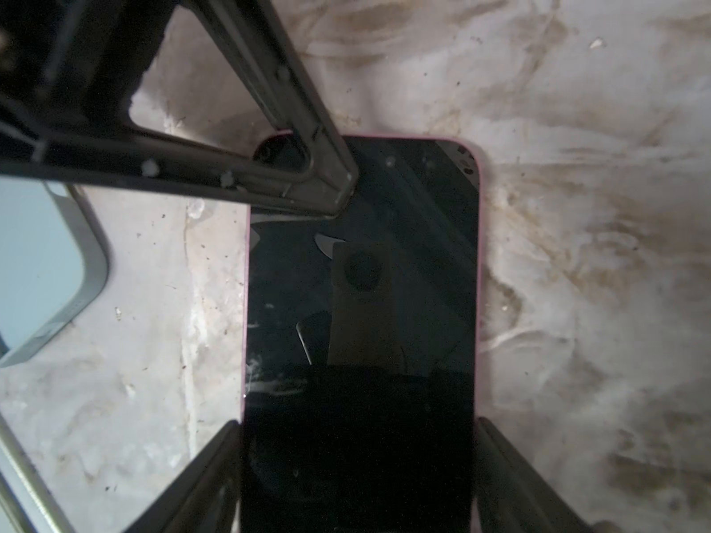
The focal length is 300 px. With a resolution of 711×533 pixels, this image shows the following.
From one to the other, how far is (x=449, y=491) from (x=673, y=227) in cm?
10.0

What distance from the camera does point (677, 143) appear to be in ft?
0.29

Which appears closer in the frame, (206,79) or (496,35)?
(496,35)

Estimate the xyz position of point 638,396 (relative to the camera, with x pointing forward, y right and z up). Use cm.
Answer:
(8.8, 8.4, -3.6)

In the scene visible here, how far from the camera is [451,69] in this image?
4.06 inches

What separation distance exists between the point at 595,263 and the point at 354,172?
7.9 centimetres

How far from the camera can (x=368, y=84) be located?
0.11 metres

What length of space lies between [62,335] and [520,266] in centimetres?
19.4

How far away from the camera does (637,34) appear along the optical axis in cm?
9.1

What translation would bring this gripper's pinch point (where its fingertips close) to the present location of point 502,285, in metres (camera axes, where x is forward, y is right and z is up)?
(0.002, 0.048, 0.044)

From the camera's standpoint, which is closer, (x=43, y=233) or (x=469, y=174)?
(x=469, y=174)

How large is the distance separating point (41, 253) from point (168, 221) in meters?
0.07

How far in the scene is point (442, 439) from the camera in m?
0.09

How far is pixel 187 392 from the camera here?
122 millimetres

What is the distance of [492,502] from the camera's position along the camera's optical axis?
81 mm

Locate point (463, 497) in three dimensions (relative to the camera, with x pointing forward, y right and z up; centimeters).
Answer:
(9.1, 3.3, -6.6)

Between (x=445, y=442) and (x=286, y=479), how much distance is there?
0.162ft

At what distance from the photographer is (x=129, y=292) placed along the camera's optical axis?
5.13 inches

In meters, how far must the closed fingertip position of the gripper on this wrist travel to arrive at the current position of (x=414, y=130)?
0.10

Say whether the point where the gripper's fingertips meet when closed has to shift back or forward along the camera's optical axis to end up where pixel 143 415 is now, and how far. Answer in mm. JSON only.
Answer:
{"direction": "forward", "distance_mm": 32}

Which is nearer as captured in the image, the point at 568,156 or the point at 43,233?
the point at 568,156

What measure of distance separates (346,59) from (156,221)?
3.92 inches

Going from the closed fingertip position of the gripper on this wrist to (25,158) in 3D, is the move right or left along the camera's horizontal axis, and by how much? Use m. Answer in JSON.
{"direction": "left", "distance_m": 0.055}

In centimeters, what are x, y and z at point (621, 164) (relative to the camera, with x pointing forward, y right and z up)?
(9.1, 8.2, 2.9)

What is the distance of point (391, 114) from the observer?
0.11 metres
